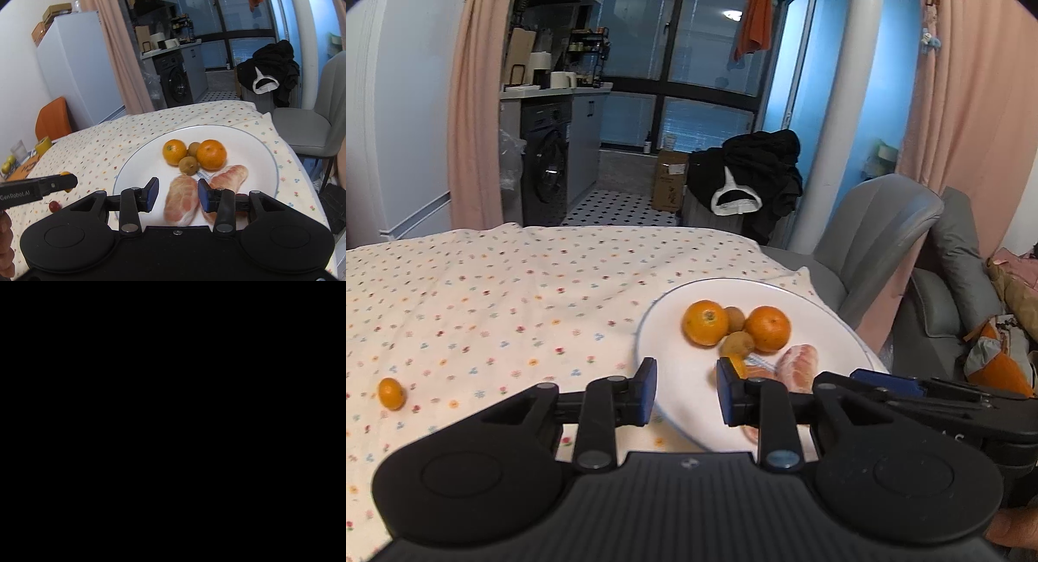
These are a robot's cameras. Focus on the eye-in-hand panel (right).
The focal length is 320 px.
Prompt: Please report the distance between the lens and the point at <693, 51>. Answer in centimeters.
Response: Approx. 208.8 cm.

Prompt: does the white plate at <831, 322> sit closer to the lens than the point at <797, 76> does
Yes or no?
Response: Yes.

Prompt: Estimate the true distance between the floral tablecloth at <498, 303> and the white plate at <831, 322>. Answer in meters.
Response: Approx. 0.336 m.

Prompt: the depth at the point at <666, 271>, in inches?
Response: Approx. 15.2 in.

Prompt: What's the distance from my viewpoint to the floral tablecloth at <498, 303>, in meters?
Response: Approx. 0.282 m.

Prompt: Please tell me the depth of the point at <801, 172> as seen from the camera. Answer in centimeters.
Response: Approx. 127.1 cm.

